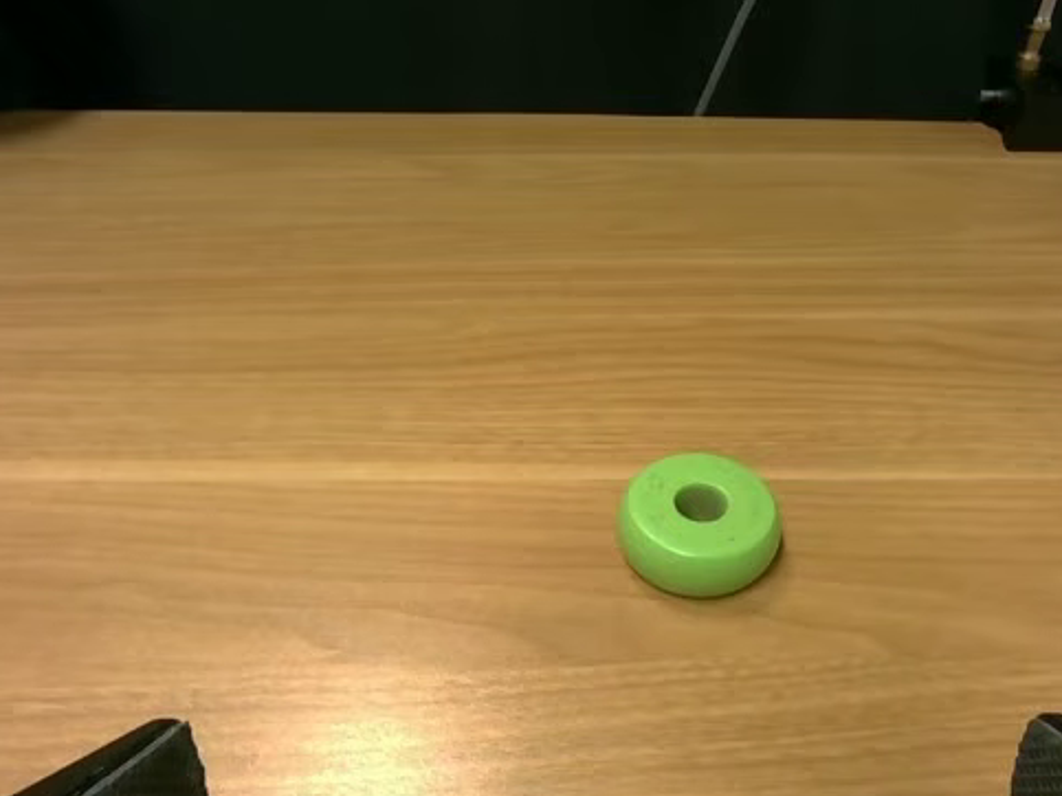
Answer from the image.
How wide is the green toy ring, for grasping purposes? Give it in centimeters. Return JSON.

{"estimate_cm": 5}

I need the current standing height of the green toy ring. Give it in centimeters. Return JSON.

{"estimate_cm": 2}

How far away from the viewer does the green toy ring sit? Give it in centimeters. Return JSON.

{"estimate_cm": 27}

